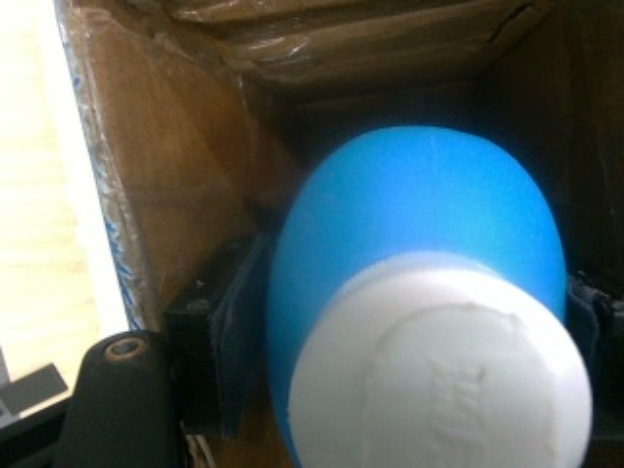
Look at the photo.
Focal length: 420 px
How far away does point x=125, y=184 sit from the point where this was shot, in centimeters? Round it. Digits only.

7

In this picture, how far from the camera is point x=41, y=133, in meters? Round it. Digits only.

0.27

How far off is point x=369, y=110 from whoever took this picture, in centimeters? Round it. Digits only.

22

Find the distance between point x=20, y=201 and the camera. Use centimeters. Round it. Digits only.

28

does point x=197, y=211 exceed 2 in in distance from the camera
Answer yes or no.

Yes.

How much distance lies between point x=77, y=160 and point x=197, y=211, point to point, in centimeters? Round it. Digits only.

21

